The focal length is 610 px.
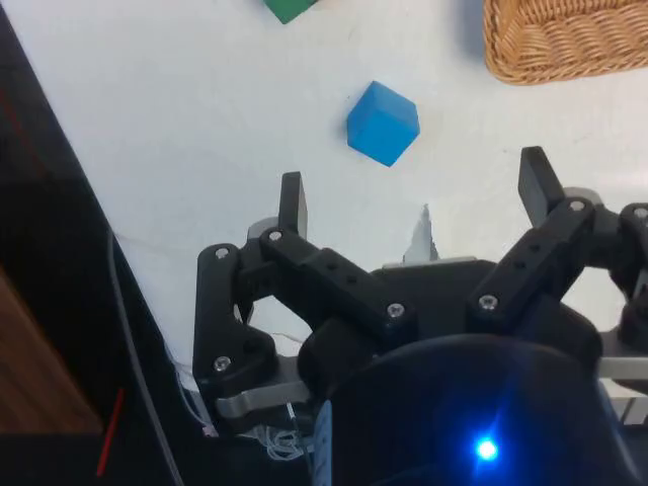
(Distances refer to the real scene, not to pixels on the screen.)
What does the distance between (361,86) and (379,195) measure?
139 mm

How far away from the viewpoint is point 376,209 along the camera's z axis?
2.300 feet

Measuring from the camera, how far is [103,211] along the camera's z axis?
2.340ft

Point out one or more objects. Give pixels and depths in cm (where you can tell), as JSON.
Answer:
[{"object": "woven wicker basket", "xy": [559, 43], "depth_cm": 52.0}, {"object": "green block", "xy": [289, 9]}, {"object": "blue block", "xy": [382, 122], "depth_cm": 55.4}]

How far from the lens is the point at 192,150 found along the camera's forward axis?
25.55 inches

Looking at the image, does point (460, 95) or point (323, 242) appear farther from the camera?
point (323, 242)

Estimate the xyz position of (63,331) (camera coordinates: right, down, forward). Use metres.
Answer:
(-0.571, 0.169, 1.347)

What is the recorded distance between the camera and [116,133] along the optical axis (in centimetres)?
63.6

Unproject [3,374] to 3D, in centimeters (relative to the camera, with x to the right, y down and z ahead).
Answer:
(-52.4, 19.5, 101.0)

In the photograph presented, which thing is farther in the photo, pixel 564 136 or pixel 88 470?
pixel 88 470

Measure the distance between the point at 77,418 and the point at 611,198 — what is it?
93.7 cm

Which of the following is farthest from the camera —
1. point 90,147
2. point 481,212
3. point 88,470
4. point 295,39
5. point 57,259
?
point 57,259

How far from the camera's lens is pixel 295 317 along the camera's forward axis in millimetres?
847

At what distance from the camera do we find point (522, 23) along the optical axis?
0.528 meters

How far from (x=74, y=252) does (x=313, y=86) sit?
103.2cm

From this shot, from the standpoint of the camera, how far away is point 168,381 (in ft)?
3.705

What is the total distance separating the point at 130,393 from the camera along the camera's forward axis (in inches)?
47.41

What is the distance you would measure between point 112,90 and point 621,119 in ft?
1.634
